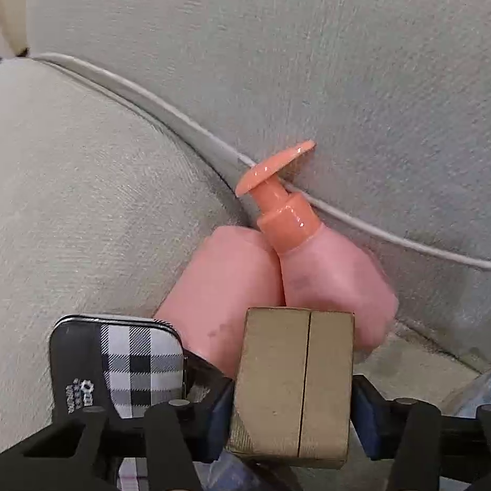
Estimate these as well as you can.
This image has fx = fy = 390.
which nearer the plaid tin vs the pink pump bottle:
the plaid tin
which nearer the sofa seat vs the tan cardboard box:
the tan cardboard box
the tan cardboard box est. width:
3.9 centimetres
